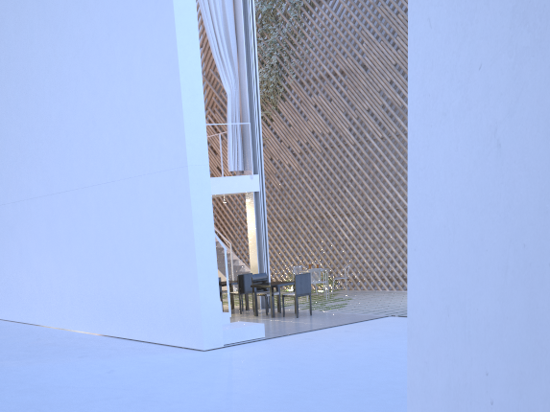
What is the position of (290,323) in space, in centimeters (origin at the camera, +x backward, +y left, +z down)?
(-775, -16, 105)

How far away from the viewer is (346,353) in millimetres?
5889

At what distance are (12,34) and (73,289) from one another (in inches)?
100.0

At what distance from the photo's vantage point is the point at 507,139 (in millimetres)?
1728

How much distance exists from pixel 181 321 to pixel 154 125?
151 centimetres

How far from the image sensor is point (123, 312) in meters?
7.61

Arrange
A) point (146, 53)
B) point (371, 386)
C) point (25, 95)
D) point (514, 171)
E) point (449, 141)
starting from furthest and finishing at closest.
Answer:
1. point (25, 95)
2. point (146, 53)
3. point (371, 386)
4. point (449, 141)
5. point (514, 171)

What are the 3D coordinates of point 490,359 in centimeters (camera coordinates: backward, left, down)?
(-174, -46, 31)

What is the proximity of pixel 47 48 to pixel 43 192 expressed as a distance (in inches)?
53.2

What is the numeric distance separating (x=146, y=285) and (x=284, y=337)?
4.33 ft

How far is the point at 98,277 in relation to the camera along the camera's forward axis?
7.98 metres

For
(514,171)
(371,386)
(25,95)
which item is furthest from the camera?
(25,95)

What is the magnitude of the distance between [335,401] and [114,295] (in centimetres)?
389

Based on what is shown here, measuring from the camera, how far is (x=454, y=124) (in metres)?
1.83

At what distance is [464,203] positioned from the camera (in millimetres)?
1807

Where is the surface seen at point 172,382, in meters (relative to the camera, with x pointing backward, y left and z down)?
(-5.24, 0.67, 1.10)

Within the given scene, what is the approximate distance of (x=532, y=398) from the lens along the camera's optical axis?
165 cm

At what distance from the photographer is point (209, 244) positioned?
21.6 ft

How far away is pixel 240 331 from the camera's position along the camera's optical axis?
267 inches

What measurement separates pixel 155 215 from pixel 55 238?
7.36 ft

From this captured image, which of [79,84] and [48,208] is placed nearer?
[79,84]

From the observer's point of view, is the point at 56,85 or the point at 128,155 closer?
the point at 128,155
